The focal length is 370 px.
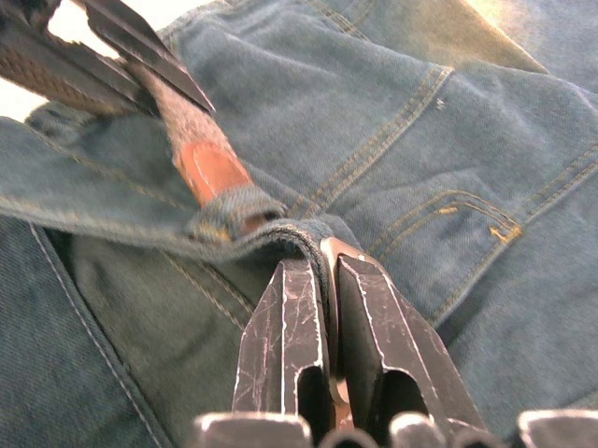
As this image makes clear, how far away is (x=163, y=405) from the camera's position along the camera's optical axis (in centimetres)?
12.7

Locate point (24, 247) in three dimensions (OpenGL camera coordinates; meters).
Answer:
(-0.111, -0.010, -0.147)

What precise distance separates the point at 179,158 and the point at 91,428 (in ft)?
0.314

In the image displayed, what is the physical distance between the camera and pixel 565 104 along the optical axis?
0.207m

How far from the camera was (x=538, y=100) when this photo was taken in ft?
0.689

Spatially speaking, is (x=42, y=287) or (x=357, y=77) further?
(x=357, y=77)

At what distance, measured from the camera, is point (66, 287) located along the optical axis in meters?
0.142

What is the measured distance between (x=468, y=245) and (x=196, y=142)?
0.399 feet

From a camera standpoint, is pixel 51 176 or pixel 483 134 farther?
pixel 483 134

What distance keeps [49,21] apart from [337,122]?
0.423 ft

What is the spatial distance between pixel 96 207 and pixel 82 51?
0.203ft

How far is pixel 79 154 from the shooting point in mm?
166

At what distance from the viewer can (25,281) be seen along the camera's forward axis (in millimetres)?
141

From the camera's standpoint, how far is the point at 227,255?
0.111 m

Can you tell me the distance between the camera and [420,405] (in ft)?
0.181

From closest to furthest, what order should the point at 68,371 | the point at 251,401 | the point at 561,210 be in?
the point at 251,401 < the point at 68,371 < the point at 561,210

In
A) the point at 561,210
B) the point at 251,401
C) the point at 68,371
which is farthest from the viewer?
the point at 561,210

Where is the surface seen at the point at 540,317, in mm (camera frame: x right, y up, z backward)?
(99, -39, -149)

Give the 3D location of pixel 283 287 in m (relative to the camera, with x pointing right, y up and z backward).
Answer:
(-0.003, -0.013, -0.073)

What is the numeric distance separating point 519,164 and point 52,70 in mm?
215

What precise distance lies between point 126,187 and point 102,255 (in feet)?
0.106

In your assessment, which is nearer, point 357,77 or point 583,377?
point 583,377

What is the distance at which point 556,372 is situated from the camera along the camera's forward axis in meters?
0.140
